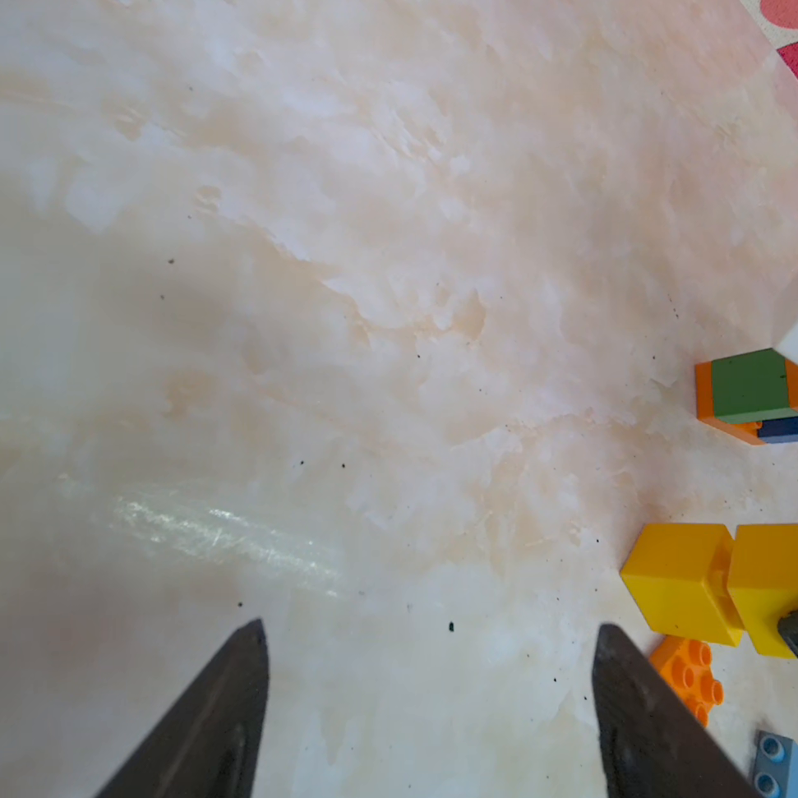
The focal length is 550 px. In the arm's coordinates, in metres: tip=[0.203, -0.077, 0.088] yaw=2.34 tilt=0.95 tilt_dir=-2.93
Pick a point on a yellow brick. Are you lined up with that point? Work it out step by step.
Yellow brick: pixel (674, 573)
Where the gripper would land if it went straight down: (264, 595)
Error right in the image ≈ 0.161 m
Error up in the image ≈ -0.002 m
Image right, in the arm's axes = (cos(yaw), sin(yaw)) = (cos(2.34), sin(2.34)) = (-0.696, 0.718)
Image up, in the arm's axes = (-sin(yaw), cos(yaw)) = (-0.718, -0.696)
Move = error right · image right + error up · image up = 0.161 · (-0.696, 0.718) + (-0.002) · (-0.718, -0.696) = (-0.111, 0.117) m
Target = tip + move = (0.203, -0.077) + (-0.111, 0.117) = (0.092, 0.040) m
Length of the move = √((-0.111)² + 0.117²) = 0.161 m
Lined up (within 0.02 m)? 0.161 ≥ 0.02, so no
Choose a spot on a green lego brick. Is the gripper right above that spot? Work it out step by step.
Green lego brick: pixel (745, 377)
Where the gripper would land if it went straight down: (264, 595)
Error right in the image ≈ 0.246 m
Error up in the image ≈ 0.086 m
Image right, in the arm's axes = (cos(yaw), sin(yaw)) = (cos(2.34), sin(2.34)) = (-0.696, 0.718)
Image up, in the arm's axes = (-sin(yaw), cos(yaw)) = (-0.718, -0.696)
Move = error right · image right + error up · image up = 0.246 · (-0.696, 0.718) + 0.086 · (-0.718, -0.696) = (-0.233, 0.117) m
Target = tip + move = (0.203, -0.077) + (-0.233, 0.117) = (-0.030, 0.040) m
Length of the move = √((-0.233)² + 0.117²) = 0.261 m
Lined up (within 0.02 m)? 0.261 ≥ 0.02, so no
